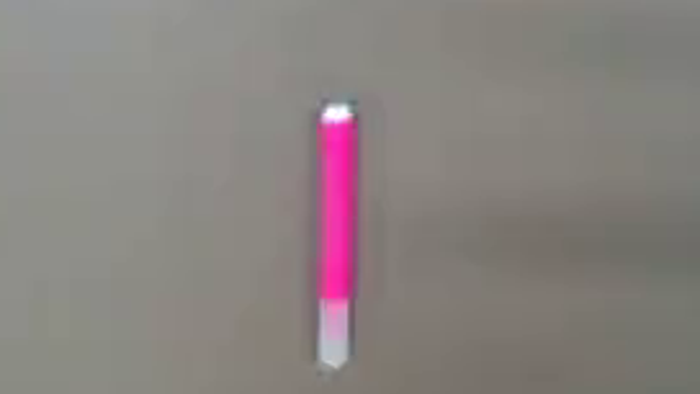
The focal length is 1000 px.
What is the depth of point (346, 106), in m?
0.48
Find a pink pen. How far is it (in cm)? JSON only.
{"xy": [335, 235], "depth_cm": 49.1}
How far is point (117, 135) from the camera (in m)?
0.49
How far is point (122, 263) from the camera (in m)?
0.51
